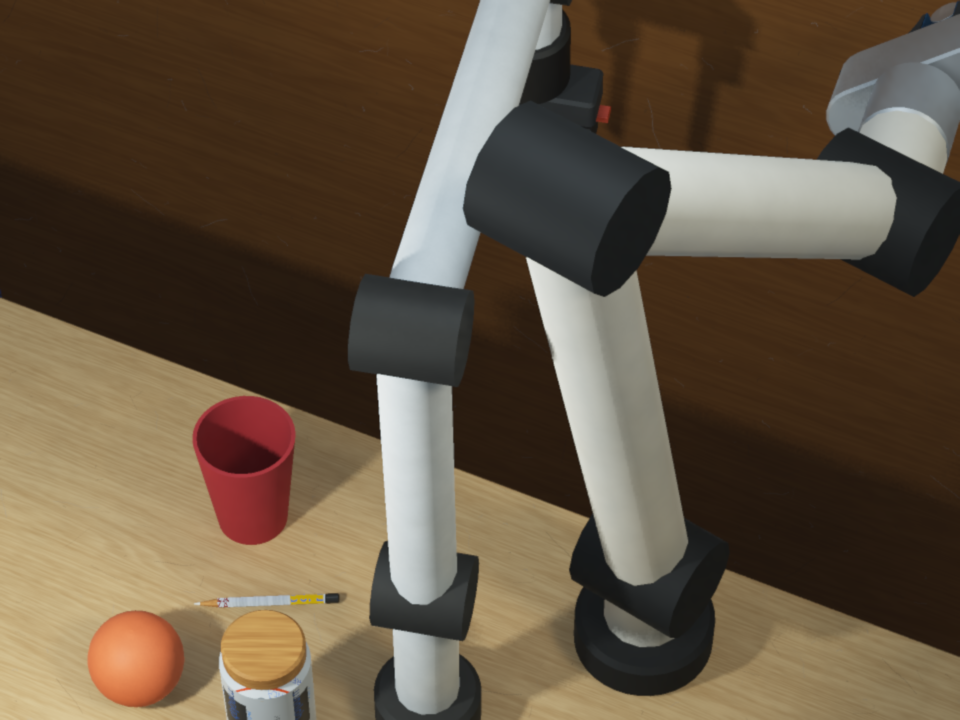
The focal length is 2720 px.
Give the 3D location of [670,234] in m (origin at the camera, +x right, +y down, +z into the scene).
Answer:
(0.102, -0.067, 1.463)

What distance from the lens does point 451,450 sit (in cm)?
163.9

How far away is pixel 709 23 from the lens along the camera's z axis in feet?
6.637

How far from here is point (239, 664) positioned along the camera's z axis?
1789 mm

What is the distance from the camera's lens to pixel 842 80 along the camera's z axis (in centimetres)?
178.7

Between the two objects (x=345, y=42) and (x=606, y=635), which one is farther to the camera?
(x=345, y=42)

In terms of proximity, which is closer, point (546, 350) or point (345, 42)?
point (345, 42)

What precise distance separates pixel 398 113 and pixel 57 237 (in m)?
0.500

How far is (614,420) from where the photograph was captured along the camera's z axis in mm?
1602

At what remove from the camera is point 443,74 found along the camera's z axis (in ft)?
7.204

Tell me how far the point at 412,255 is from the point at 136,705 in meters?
0.472

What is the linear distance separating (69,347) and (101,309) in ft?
1.875

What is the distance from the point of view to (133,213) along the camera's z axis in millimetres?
2529

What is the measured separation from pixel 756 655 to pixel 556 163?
63.2cm

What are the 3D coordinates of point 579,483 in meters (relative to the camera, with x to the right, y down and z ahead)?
(0.093, 0.115, 2.532)

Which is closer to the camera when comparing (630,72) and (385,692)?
(385,692)

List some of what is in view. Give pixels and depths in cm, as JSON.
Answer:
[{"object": "jar", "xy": [266, 669], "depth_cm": 178.7}, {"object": "coin", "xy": [943, 13], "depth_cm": 183.7}]

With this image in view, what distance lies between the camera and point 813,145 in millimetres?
2069
